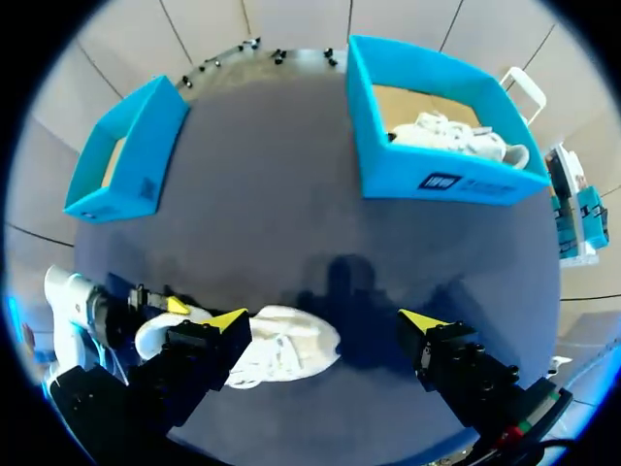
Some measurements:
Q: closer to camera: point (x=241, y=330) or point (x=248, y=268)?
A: Point (x=241, y=330)
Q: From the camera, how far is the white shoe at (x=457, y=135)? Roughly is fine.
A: ~24 centimeters
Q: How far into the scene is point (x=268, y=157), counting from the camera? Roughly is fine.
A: ~33 centimeters
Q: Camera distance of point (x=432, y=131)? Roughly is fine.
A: ~25 centimeters
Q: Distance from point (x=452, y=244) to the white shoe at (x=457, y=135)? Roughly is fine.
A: ~18 centimeters
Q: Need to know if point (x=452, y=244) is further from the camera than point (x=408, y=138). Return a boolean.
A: True
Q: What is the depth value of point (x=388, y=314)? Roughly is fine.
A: ~29 centimeters
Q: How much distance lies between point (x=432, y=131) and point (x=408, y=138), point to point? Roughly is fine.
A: ~4 centimeters
